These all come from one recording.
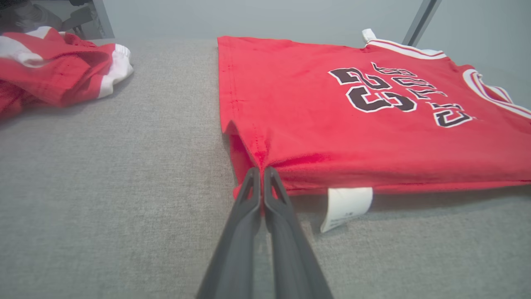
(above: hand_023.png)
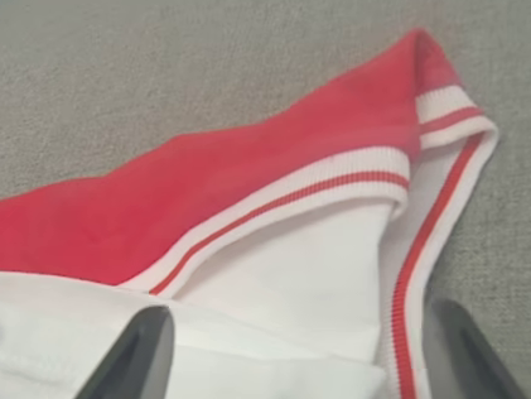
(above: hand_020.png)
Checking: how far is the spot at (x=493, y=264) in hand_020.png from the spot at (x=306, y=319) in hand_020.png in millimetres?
48 millimeters
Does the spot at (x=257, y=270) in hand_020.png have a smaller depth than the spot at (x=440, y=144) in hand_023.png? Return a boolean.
True
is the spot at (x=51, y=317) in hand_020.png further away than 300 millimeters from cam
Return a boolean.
False
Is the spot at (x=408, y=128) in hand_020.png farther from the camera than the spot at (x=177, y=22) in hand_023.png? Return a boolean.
False
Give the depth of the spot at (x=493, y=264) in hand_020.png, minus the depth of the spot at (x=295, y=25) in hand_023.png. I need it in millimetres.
-489 millimeters
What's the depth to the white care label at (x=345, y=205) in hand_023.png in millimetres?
118 millimeters
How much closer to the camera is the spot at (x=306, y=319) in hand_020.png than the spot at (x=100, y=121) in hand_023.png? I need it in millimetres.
40 millimeters
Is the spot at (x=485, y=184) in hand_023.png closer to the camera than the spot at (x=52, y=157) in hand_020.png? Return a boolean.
True
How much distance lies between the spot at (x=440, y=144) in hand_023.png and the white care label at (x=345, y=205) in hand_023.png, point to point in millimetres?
129 millimeters
